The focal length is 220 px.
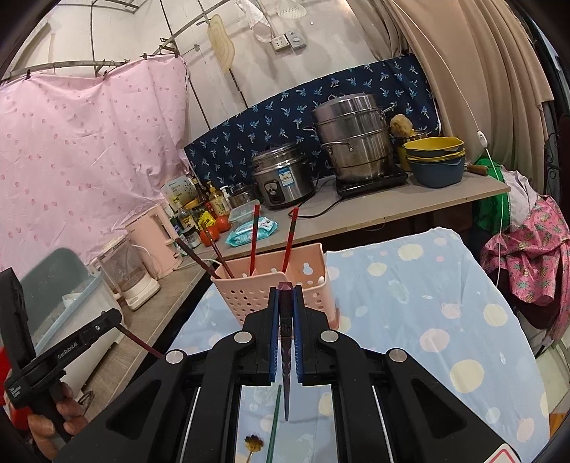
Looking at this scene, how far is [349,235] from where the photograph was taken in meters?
0.648

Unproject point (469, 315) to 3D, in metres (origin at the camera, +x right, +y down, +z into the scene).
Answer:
(0.295, 0.122, 0.248)

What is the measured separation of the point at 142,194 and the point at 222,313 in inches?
31.51

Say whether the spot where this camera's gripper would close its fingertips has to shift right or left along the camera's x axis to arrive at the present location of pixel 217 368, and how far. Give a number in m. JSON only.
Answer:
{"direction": "left", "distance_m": 0.023}

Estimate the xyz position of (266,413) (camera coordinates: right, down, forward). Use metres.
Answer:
(-0.029, 0.254, 0.247)

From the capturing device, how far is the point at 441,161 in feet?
1.764

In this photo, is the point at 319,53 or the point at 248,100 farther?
the point at 248,100

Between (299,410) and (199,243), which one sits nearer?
(299,410)

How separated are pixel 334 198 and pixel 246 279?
25.00 inches

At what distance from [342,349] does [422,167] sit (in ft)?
2.434

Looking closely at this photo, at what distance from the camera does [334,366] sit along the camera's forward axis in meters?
0.065

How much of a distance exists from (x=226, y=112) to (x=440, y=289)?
136.8cm

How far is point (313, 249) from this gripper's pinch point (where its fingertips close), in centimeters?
22.4

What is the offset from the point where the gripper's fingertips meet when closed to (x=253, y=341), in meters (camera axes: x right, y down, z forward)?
(-0.013, 0.000, -0.055)

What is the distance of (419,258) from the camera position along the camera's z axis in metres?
0.420

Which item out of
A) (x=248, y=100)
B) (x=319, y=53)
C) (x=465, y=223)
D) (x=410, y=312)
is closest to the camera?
(x=410, y=312)

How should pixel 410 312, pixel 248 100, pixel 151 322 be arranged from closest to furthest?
pixel 410 312 < pixel 151 322 < pixel 248 100

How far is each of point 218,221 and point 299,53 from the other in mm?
1037

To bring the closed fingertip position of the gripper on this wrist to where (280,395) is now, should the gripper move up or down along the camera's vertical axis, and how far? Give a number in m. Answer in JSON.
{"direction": "down", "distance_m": 0.197}

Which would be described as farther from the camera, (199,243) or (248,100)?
(248,100)

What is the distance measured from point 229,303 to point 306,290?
0.147 metres

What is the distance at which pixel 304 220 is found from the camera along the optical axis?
0.767 m

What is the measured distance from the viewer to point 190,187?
49.25 inches

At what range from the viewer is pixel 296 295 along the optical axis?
11.0cm

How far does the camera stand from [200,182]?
1335mm

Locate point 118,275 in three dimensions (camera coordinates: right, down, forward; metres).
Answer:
(-0.623, 0.134, 0.638)

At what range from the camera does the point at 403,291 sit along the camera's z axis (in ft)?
1.196
